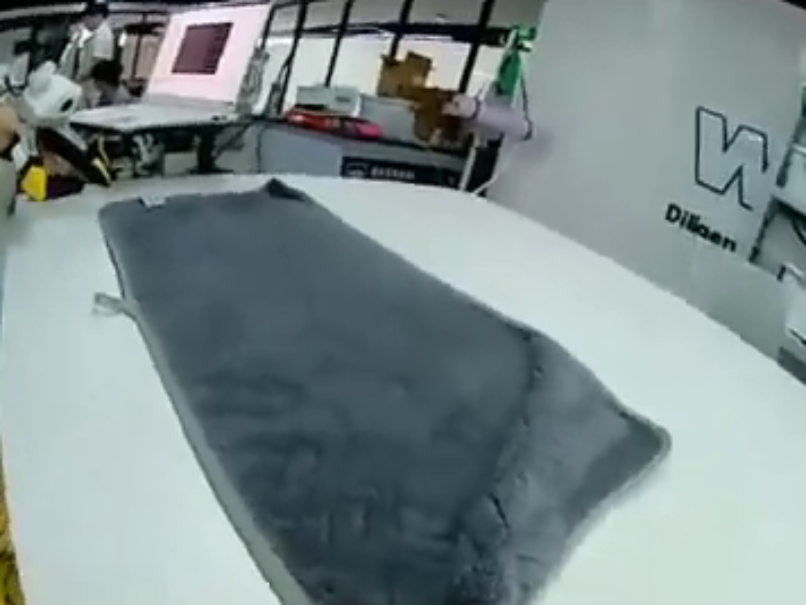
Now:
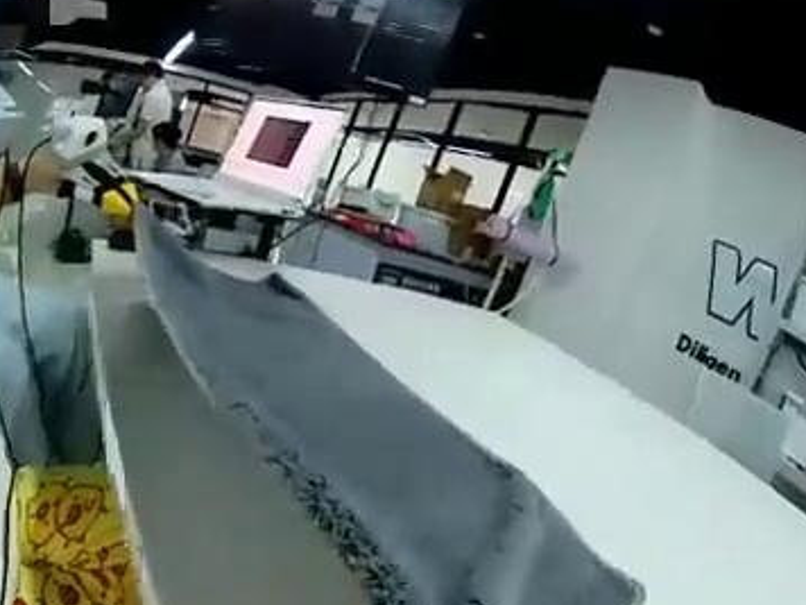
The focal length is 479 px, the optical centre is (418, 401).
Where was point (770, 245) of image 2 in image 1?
[757, 113]
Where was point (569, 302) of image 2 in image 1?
[548, 177]
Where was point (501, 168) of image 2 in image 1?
[463, 49]
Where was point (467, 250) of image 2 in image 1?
[435, 132]
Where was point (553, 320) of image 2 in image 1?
[533, 197]
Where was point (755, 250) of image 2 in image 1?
[741, 117]
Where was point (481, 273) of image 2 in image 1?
[452, 154]
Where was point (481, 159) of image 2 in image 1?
[440, 43]
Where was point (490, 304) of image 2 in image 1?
[466, 185]
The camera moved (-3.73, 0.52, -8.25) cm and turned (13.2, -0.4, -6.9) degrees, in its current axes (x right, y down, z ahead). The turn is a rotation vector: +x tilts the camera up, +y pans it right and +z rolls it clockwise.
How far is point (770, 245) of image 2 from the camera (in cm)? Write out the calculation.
In image 1: (757, 113)
Lens distortion: too large to triangulate
Estimated depth ~ 207.3 cm
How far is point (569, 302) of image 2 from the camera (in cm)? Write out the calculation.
In image 1: (548, 177)
Lens distortion: too large to triangulate
Estimated depth ~ 292.0 cm
